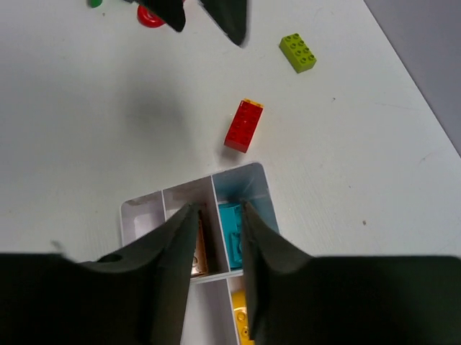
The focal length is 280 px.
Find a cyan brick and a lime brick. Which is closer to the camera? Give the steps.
Cyan brick: pixel (232, 233), depth ≈ 28.9 cm
Lime brick: pixel (299, 53), depth ≈ 46.7 cm
Comparison: 28.9 < 46.7
Answer: cyan brick
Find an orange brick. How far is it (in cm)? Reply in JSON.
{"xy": [202, 251], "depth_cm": 33.6}
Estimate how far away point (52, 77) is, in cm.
41.7
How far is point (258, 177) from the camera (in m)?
0.280
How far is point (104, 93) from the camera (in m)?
0.418
